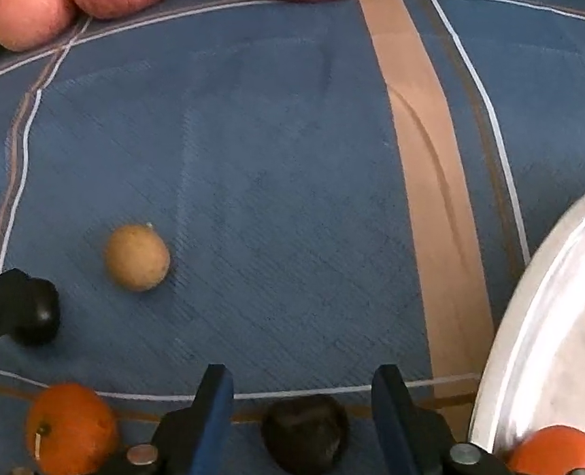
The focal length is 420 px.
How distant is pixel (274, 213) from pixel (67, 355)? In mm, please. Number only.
107
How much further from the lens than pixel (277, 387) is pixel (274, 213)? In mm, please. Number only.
28
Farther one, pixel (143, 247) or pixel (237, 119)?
pixel (237, 119)
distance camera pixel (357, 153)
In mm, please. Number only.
175
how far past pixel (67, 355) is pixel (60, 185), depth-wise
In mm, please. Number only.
38
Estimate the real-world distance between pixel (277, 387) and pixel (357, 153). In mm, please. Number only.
101
